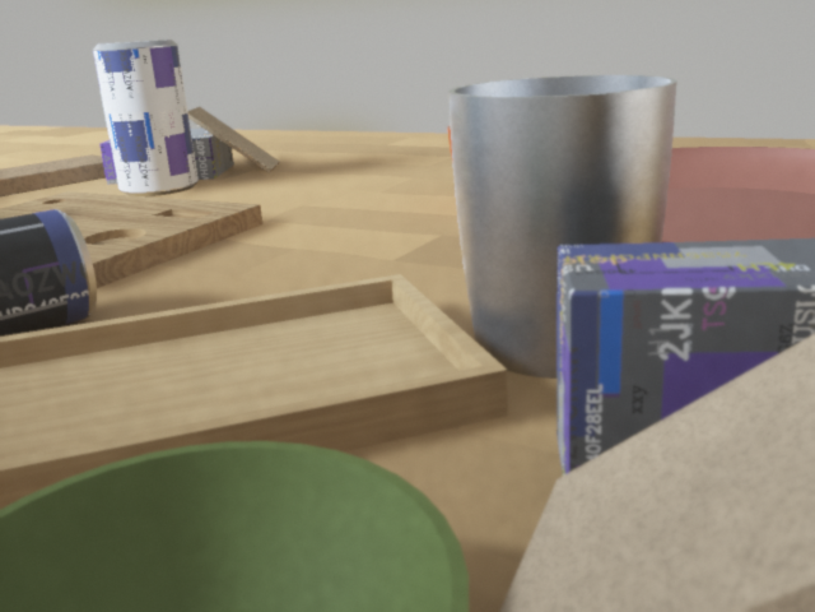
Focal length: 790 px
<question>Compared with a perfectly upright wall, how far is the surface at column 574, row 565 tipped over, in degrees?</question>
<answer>about 50 deg</answer>
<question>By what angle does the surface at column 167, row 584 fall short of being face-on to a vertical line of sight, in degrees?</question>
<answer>about 41 deg</answer>
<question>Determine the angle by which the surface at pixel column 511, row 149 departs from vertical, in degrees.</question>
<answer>about 2 deg</answer>
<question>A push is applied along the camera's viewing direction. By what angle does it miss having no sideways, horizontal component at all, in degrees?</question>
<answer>about 70 deg</answer>
